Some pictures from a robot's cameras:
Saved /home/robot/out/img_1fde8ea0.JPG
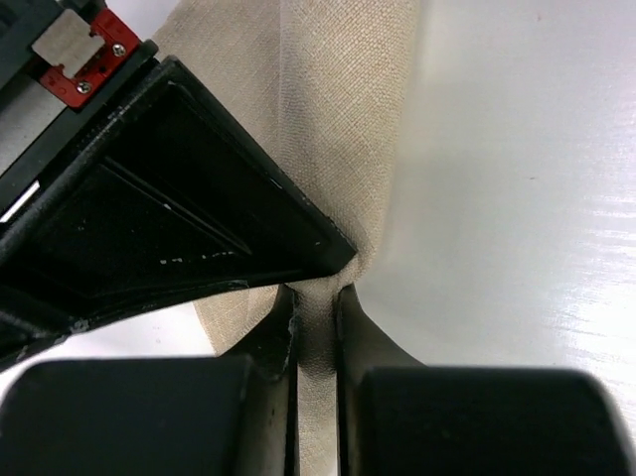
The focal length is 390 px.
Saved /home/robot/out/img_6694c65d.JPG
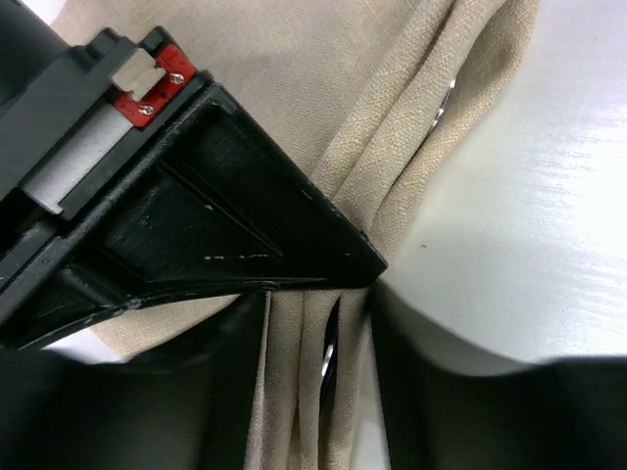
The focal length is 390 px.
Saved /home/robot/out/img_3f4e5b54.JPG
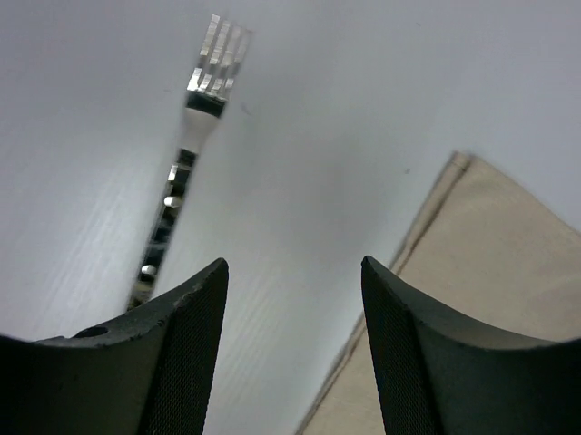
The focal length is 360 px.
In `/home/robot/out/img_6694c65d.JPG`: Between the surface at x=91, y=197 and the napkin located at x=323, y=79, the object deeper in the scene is the napkin located at x=323, y=79.
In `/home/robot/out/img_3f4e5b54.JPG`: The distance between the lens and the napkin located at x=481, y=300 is 315 mm.
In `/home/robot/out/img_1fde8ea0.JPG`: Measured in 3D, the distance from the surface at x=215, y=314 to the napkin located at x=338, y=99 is 114 mm.
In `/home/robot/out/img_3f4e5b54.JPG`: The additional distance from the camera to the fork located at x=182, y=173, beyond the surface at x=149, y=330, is 157 mm.
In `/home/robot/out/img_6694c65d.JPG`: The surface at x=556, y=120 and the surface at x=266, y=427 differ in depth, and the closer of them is the surface at x=556, y=120.
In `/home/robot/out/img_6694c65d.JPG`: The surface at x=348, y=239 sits 123 mm from the camera.
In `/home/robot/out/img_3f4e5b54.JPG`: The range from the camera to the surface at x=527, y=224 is 315 mm.
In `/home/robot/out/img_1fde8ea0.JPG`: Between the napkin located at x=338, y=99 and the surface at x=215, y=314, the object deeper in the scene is the surface at x=215, y=314.
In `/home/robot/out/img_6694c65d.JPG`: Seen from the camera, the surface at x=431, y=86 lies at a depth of 128 mm.
